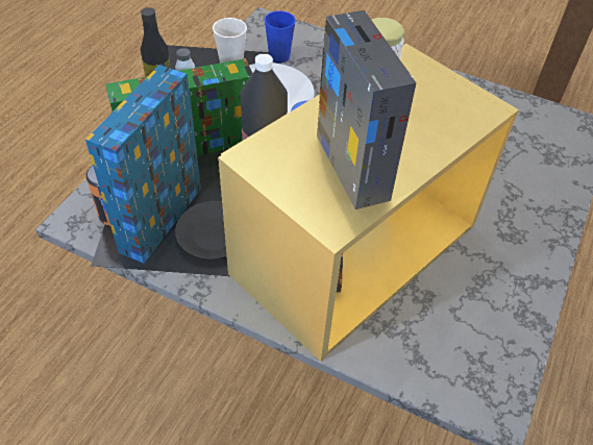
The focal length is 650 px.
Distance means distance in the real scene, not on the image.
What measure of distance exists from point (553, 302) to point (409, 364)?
1.031ft

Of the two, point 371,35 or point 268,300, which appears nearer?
point 371,35

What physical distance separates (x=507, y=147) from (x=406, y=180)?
1.977 feet

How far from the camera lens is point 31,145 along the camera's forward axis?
263.6 centimetres

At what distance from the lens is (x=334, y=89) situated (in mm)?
893

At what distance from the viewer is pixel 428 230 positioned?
1.288 metres

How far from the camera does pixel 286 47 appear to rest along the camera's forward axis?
5.258ft

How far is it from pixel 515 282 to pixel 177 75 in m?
0.733

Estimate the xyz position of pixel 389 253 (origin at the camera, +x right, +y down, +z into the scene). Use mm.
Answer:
(179, 60, 1249)

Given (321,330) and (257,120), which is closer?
(321,330)

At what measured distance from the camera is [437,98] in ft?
3.584

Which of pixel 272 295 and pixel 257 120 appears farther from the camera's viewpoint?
pixel 257 120

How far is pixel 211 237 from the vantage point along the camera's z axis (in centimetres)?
127.6

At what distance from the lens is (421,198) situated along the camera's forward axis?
4.404 ft

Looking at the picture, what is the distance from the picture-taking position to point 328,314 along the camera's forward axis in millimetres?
1005

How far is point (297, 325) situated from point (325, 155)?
0.303m

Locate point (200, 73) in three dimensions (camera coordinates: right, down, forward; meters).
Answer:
(-0.192, -0.300, 1.305)
